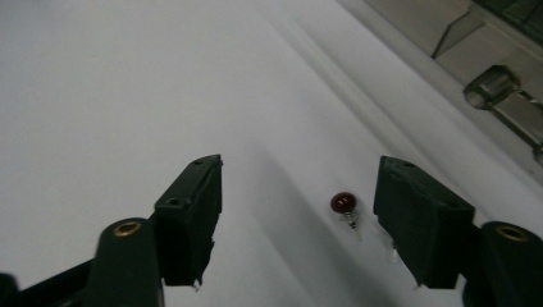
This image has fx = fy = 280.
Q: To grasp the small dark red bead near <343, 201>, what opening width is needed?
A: 11 mm
